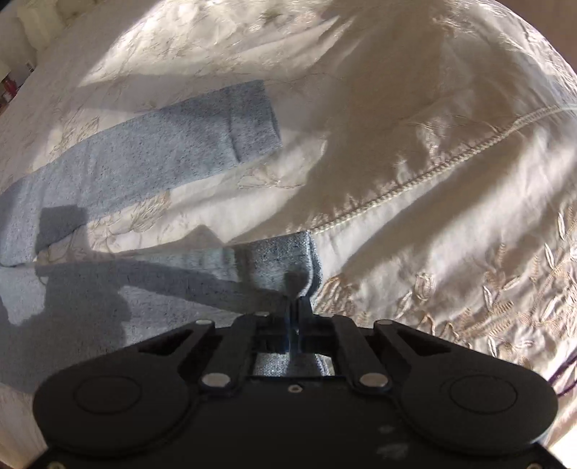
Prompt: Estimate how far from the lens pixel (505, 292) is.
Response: 6.0 in.

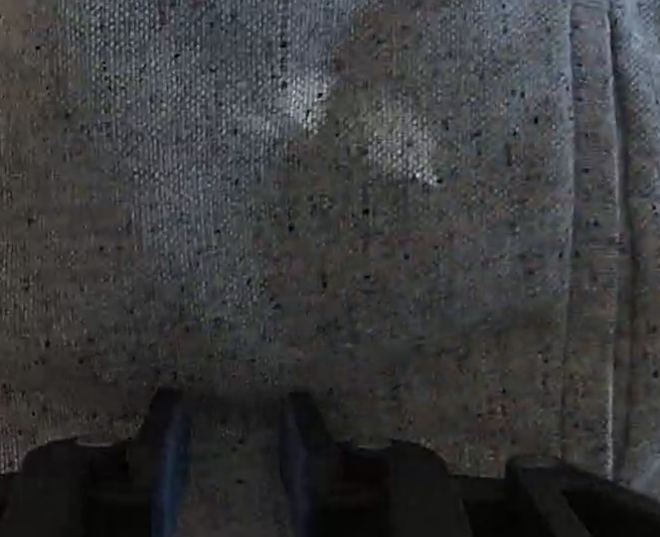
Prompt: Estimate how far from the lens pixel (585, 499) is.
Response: 3.5 in.

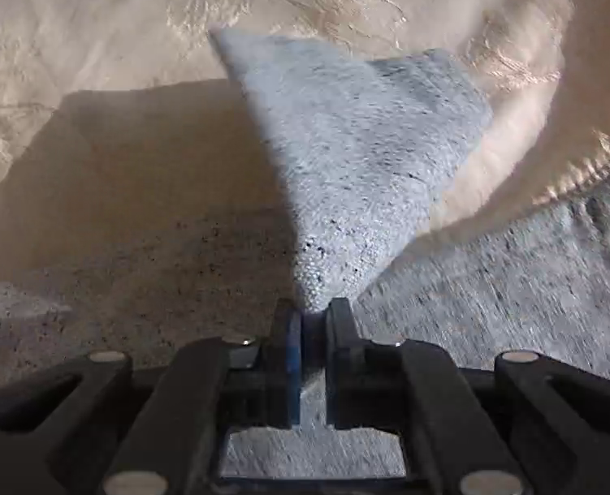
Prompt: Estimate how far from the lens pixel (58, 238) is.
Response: 12.5 in.

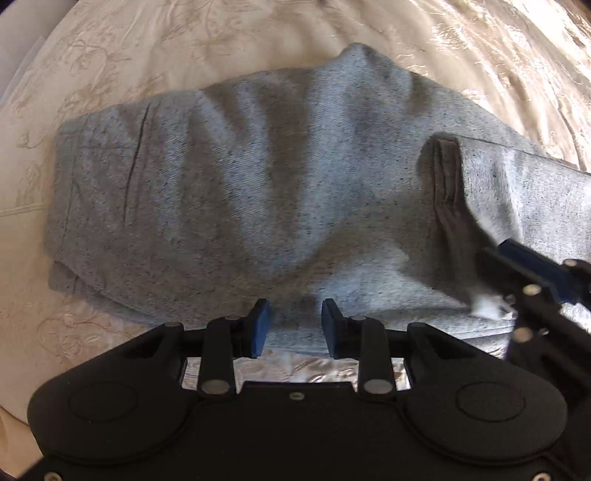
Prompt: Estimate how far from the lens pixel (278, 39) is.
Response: 10.0 in.

